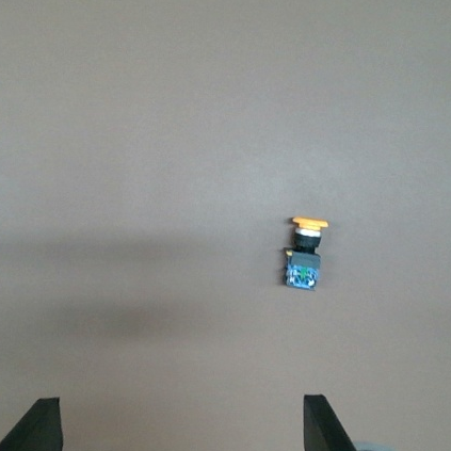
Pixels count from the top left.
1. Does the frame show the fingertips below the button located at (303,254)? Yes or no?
Yes
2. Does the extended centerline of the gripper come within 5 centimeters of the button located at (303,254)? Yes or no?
No
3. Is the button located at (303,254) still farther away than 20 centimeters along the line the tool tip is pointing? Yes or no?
Yes
